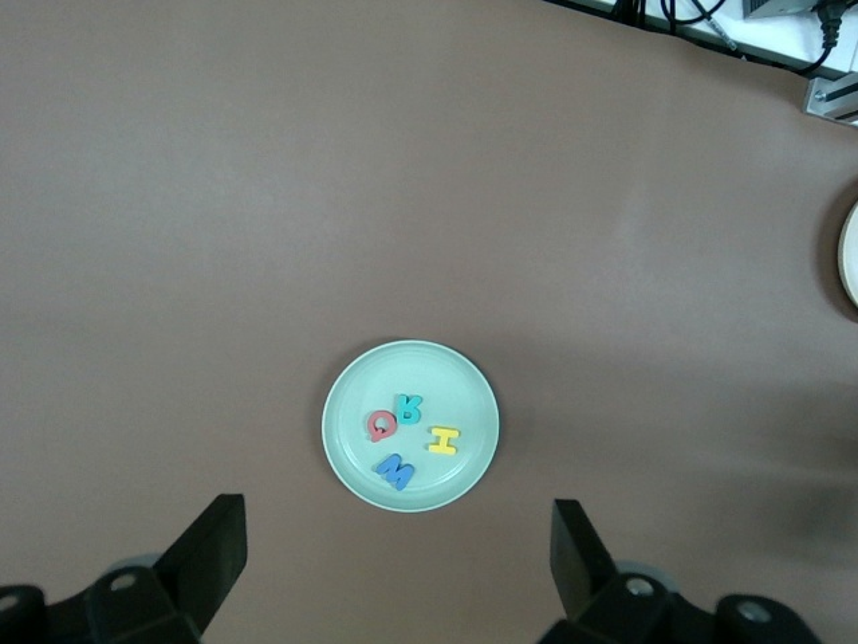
**Question:** Fingertips to the plate seen at (409,419), what's the distance? Answer in a sentence.
**Answer:** The straight-line distance between the gripper tips and the plate seen at (409,419) is 17.4 inches.

